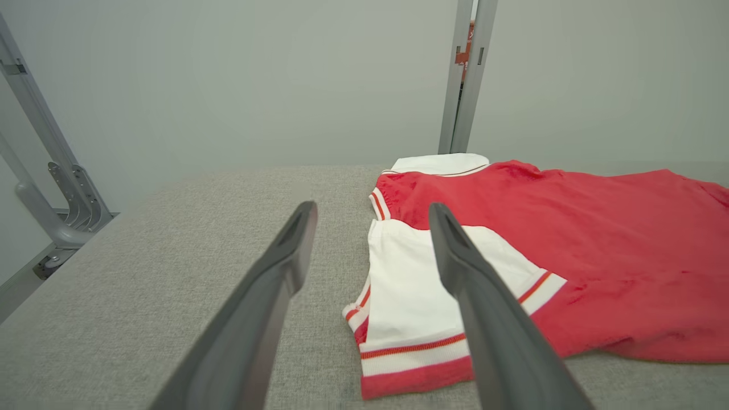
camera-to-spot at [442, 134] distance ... 69.9 centimeters
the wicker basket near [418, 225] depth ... can't see any wicker basket
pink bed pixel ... not in this picture
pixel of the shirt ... [598, 251]
